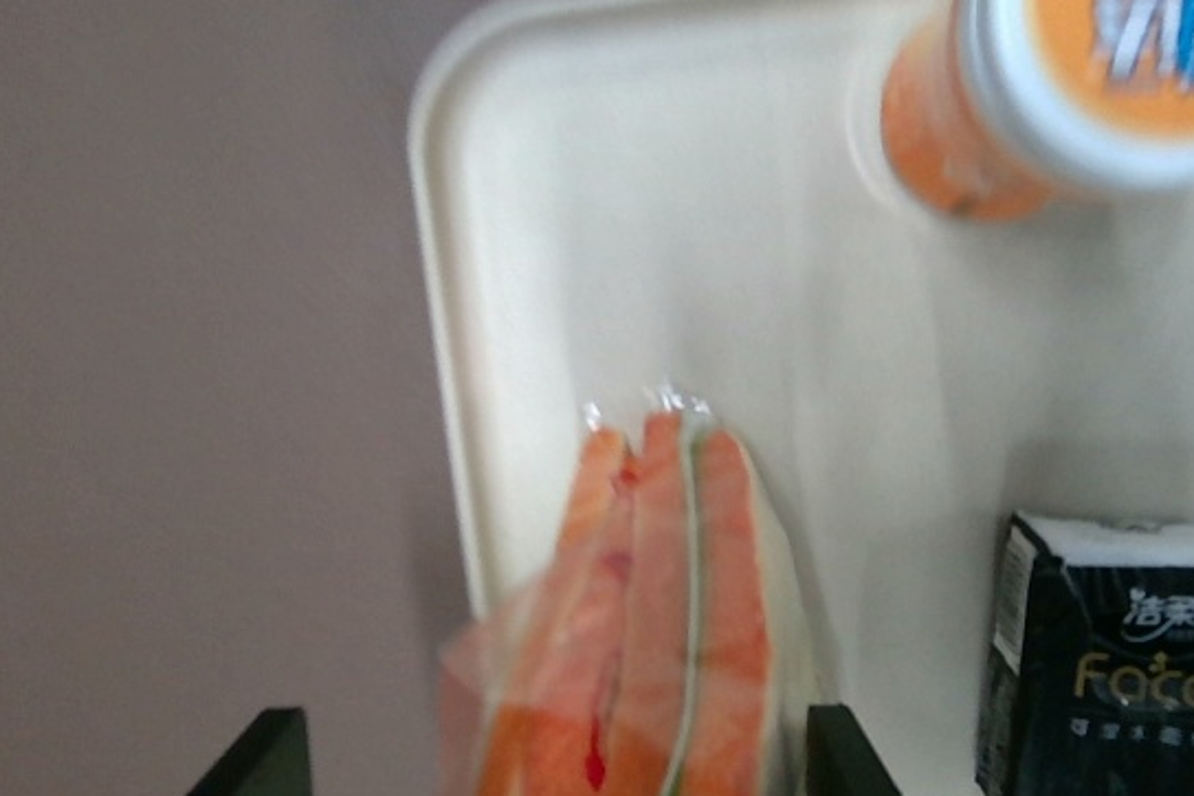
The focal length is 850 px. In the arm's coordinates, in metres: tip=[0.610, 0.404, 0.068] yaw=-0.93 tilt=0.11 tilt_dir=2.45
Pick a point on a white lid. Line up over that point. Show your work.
White lid: at (1016, 97)
Spot straight below the gripper: (565, 714)
Offset right in the image ≈ 0.071 m
Offset up in the image ≈ 0.104 m
Image right, in the arm's axes = (cos(yaw), sin(yaw)) = (cos(-0.93), sin(-0.93)) = (0.598, -0.802)
Image up, in the arm's axes = (-sin(yaw), cos(yaw)) = (0.802, 0.598)
Move = offset right · image right + offset up · image up = 0.071 · (0.598, -0.802) + 0.104 · (0.802, 0.598) = (0.126, 0.005) m
Target = tip + move = (0.610, 0.404) + (0.126, 0.005) = (0.736, 0.409) m
Length of the move = √(0.126² + 0.005²) = 0.126 m
Lined up before moving (within 0.02 m)? 0.126 ≥ 0.02, so no
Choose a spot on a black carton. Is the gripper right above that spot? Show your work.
Black carton: at (1104, 706)
Spot straight below the gripper: (565, 714)
Offset right in the image ≈ 0.116 m
Offset up in the image ≈ -0.019 m
Image right, in the arm's axes = (cos(yaw), sin(yaw)) = (cos(-0.93), sin(-0.93)) = (0.598, -0.802)
Image up, in the arm's axes = (-sin(yaw), cos(yaw)) = (0.802, 0.598)
Move = offset right · image right + offset up · image up = 0.116 · (0.598, -0.802) + (-0.019) · (0.802, 0.598) = (0.054, -0.104) m
Target = tip + move = (0.610, 0.404) + (0.054, -0.104) = (0.664, 0.300) m
Length of the move = √(0.054² + (-0.104)²) = 0.117 m
Lined up (within 0.02 m)? 0.117 ≥ 0.02, so no
